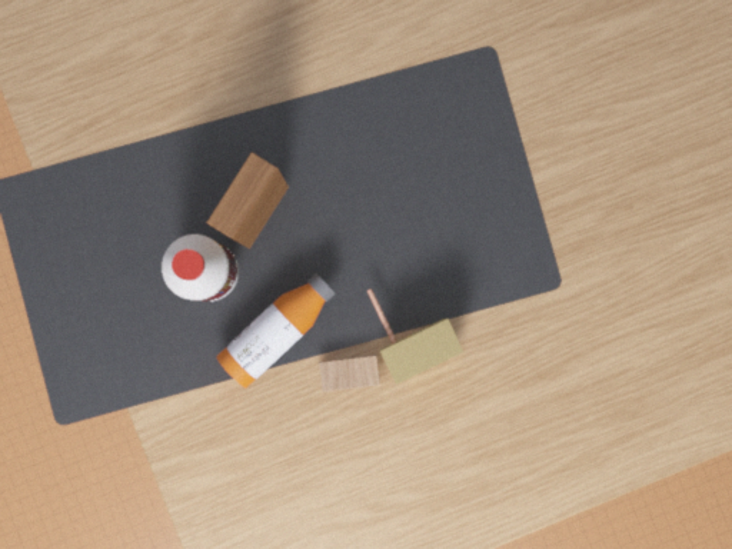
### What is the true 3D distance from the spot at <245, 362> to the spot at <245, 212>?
176 millimetres

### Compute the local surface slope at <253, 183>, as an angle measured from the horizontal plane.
0°

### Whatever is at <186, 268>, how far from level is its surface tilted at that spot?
0°

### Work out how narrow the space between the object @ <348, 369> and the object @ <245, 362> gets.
33 millimetres

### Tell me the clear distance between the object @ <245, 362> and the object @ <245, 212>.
62 millimetres

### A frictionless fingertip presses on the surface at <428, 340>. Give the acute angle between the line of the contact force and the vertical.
0°

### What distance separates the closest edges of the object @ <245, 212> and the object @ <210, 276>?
11 millimetres

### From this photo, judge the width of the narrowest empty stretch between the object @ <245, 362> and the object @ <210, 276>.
42 millimetres

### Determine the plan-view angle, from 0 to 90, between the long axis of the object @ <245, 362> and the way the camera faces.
46°

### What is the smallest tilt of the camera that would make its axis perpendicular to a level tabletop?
2°

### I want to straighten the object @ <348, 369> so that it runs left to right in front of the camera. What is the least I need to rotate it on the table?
7°

